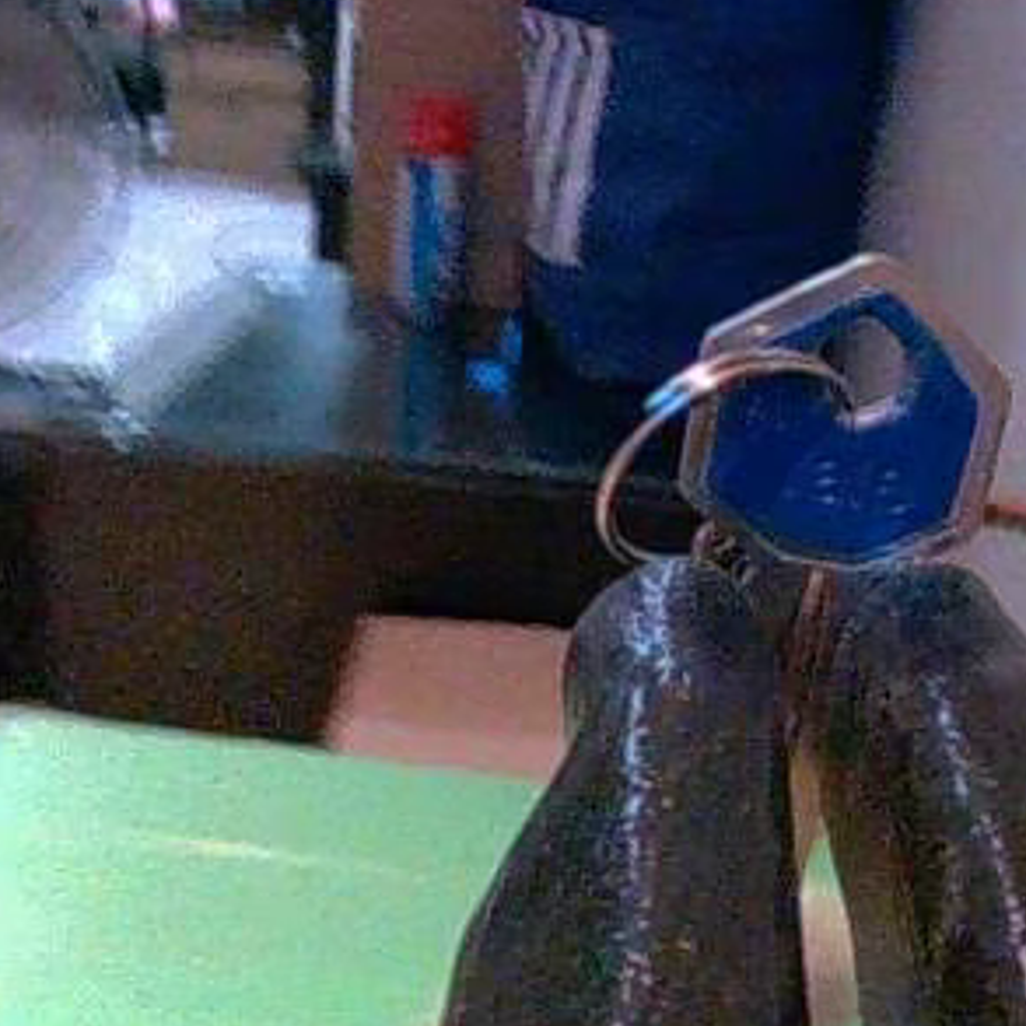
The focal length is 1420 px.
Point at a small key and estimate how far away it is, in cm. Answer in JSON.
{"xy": [835, 481], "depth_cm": 10.2}
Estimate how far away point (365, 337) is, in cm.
109.2
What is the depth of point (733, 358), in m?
0.105
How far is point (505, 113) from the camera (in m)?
1.142
